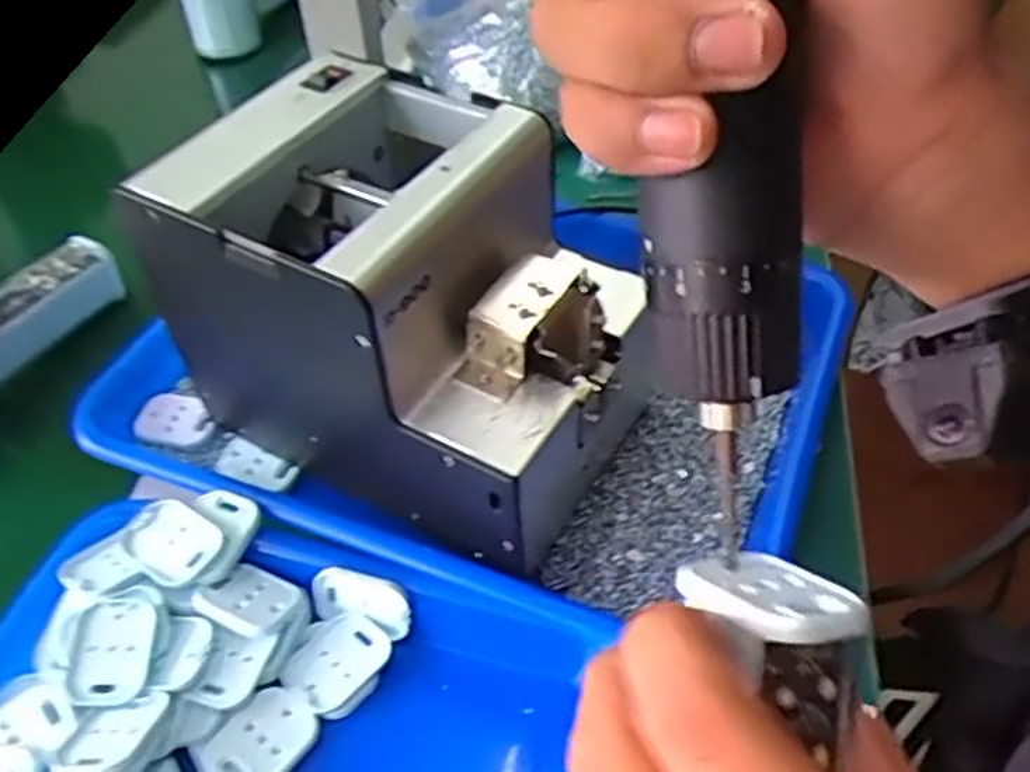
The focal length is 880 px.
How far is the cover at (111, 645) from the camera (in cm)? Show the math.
Edge pixels: (111, 599), (111, 706)
True span: about 4.1 cm
Span in the image = 706 - 599 = 107 px
Distance = focal length * true span / span in the image = 880 * 4.1 / 107 = 33.7 cm
